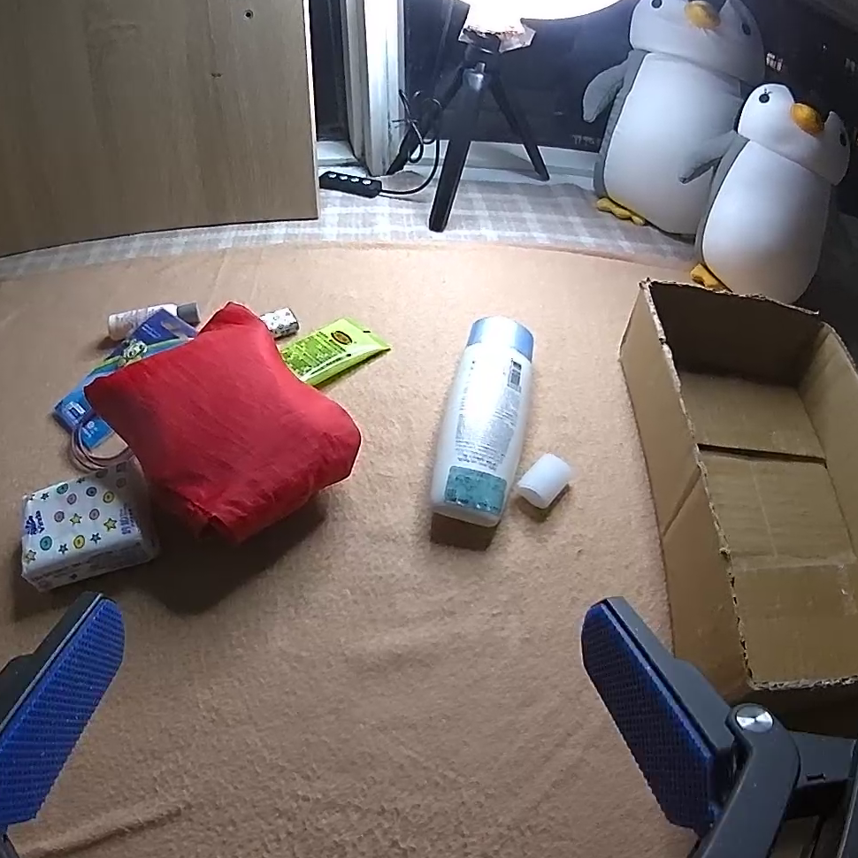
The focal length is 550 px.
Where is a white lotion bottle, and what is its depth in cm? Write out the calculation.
Position in the image: (484, 423)
Edge pixels: (444, 411), (525, 429)
Span in the image = sqrt((525 - 444)^2 + (429 - 411)^2) = 83 px
Physical span ≈ 4.7 cm
Depth = focal length * physical span / span in the image = 550 * 4.7 / 83 = 31.1 cm
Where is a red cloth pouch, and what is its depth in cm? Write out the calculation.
Position in the image: (225, 423)
Edge pixels: (146, 480), (296, 376)
Span in the image = sqrt((296 - 146)^2 + (480 - 376)^2) = 183 px
Physical span ≈ 9.4 cm
Depth = focal length * physical span / span in the image = 550 * 9.4 / 183 = 28.3 cm
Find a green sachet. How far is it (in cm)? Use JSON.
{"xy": [333, 350], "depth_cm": 36.0}
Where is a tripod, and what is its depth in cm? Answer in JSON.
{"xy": [474, 89], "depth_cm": 41.4}
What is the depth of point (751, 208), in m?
0.331
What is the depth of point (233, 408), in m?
0.267
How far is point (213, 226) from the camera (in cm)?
50.8
